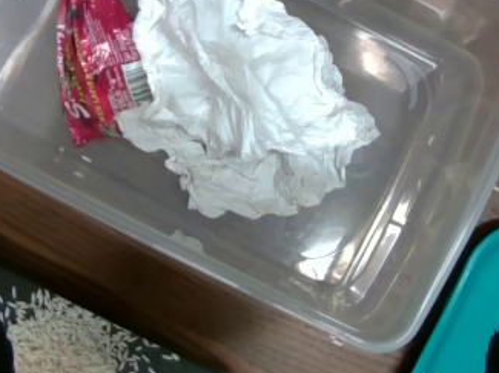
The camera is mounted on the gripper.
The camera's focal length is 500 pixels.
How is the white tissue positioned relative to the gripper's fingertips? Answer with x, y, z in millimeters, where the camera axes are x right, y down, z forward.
(5, -58, 192)
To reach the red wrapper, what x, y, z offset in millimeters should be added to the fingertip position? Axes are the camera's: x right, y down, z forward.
(-86, -88, 201)
